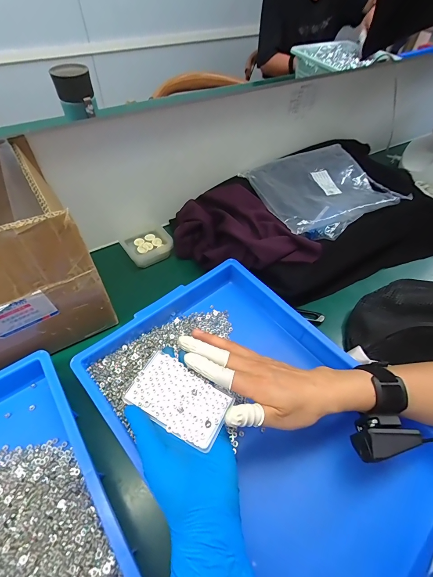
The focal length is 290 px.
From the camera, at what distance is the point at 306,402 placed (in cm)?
28.4

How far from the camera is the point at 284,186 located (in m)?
0.56

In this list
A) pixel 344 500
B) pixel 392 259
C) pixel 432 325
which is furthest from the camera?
pixel 392 259

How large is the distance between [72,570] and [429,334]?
51.7cm

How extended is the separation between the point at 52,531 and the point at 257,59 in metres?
2.05

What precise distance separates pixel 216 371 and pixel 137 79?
1.89 m

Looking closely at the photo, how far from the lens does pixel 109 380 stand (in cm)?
38.4

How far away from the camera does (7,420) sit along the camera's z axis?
0.37 m

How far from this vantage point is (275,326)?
46.9 cm

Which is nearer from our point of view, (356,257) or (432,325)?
(432,325)

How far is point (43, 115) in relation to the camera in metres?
1.71

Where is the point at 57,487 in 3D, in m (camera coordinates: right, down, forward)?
(-0.175, 0.219, 0.320)

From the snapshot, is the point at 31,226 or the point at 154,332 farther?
the point at 154,332

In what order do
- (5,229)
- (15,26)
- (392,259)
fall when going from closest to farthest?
(5,229), (392,259), (15,26)

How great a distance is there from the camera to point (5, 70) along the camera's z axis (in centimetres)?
151.4

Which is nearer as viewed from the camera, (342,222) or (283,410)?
(283,410)

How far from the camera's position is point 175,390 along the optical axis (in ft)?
0.96

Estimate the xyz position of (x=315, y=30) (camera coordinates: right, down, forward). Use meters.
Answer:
(0.511, -1.334, 1.512)

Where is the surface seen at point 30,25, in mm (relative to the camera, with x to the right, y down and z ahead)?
(-948, -1338, 1484)

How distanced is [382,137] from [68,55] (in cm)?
162.3

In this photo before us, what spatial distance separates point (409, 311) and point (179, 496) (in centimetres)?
41.5

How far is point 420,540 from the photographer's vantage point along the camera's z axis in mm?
327

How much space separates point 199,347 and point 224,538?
16.0 centimetres
